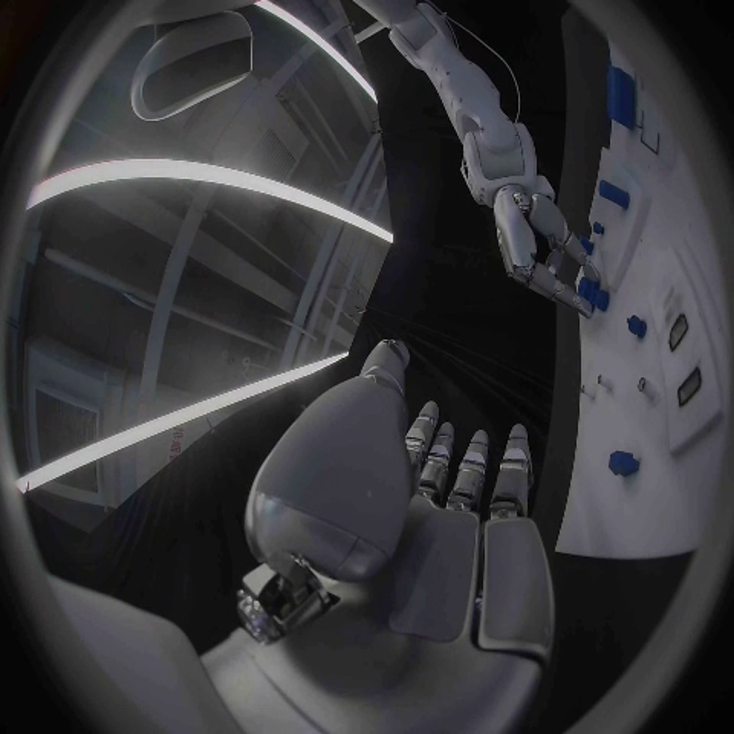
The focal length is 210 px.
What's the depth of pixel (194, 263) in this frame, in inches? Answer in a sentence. Measured from the camera, pixel (194, 263) is 58.4 inches away.
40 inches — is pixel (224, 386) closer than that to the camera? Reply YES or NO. NO
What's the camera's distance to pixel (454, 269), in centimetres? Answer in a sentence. The estimated depth of pixel (454, 269) from the camera is 122.9 centimetres.
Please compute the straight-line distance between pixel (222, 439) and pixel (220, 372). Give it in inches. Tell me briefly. Straight-line distance, pixel (222, 439) to pixel (220, 372): 63.6 inches.
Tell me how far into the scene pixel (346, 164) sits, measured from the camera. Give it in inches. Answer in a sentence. The camera sees pixel (346, 164) at a depth of 96.4 inches.
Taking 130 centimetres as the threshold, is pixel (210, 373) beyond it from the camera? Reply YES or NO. YES
